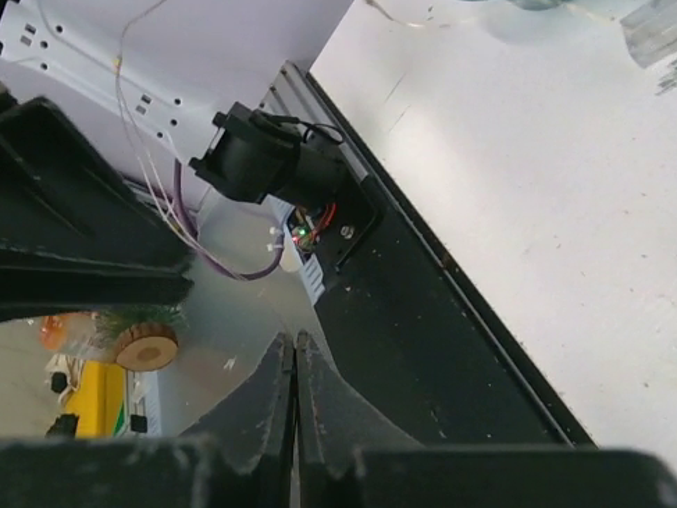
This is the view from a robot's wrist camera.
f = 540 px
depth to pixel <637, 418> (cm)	29.1
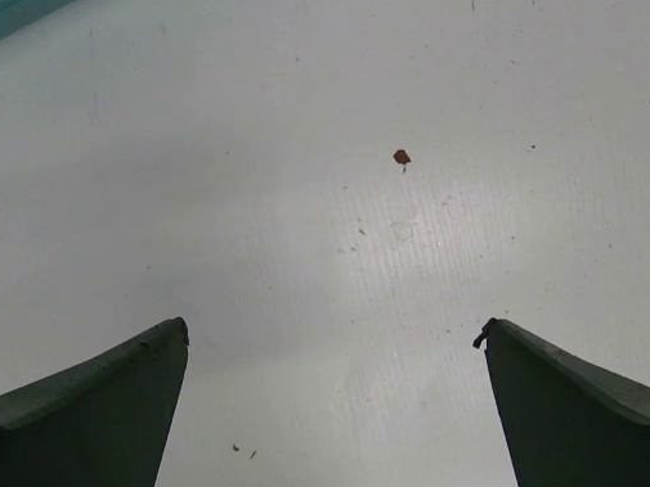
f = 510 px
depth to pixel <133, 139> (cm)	33.6
